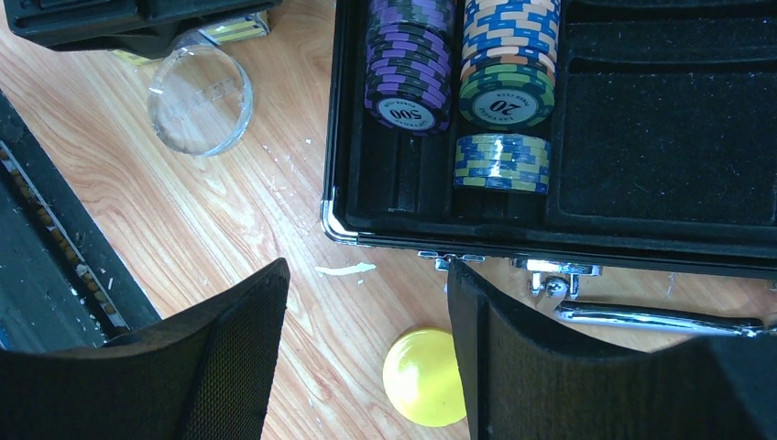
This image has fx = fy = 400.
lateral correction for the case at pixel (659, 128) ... Right.
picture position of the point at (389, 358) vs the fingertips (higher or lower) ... Lower.
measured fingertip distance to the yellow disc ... 0.09 m.
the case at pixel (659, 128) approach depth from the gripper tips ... 0.06 m.
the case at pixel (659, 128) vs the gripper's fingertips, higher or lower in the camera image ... Higher.
